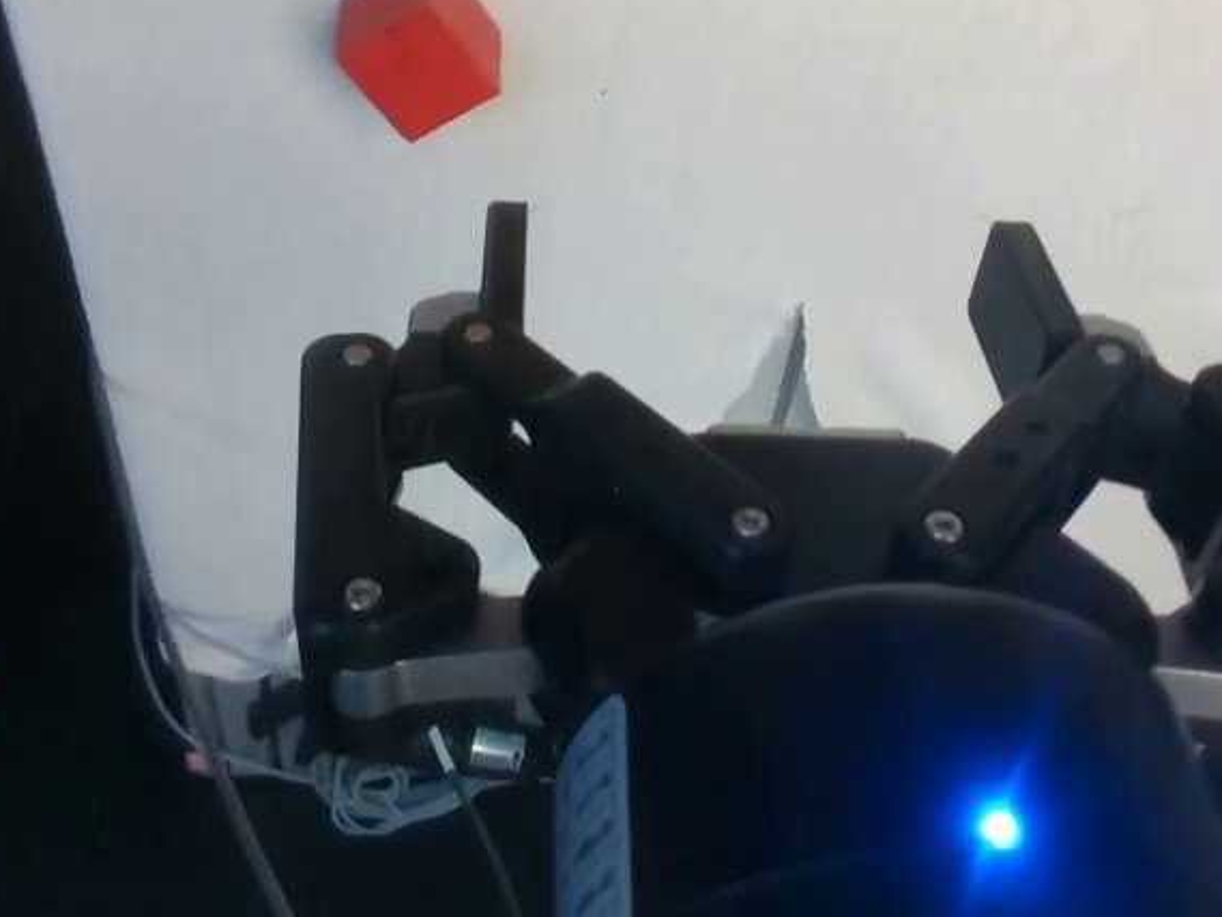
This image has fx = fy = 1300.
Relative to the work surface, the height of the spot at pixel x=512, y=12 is 0.000 m.
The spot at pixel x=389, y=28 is 0.052 m above the work surface.
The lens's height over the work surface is 0.525 m.
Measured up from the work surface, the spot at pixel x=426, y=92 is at 0.052 m.
